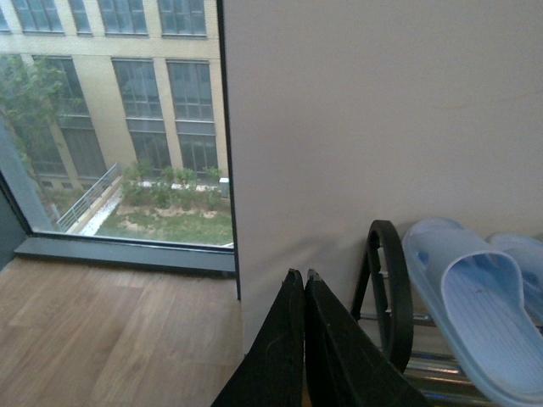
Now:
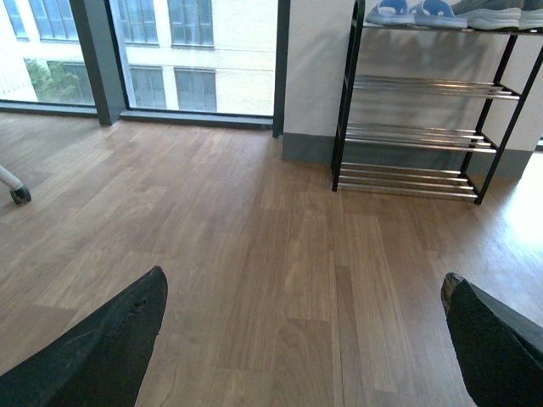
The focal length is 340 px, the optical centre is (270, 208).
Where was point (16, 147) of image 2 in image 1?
out of view
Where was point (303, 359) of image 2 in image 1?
out of view
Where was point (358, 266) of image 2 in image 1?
hidden
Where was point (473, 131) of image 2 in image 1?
hidden
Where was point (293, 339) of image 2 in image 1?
out of view
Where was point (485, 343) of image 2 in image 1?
on the gripper
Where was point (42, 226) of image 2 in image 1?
out of view
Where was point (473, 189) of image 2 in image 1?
hidden
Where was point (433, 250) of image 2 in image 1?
hidden
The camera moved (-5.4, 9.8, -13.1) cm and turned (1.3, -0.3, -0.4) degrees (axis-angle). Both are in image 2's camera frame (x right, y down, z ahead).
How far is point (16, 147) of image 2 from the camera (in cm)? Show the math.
In image 1: out of view, so can't triangulate
Depth by eye ≈ 143.3 cm
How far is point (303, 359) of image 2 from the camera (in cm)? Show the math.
In image 1: out of view, so can't triangulate
Depth by eye ≈ 63.0 cm
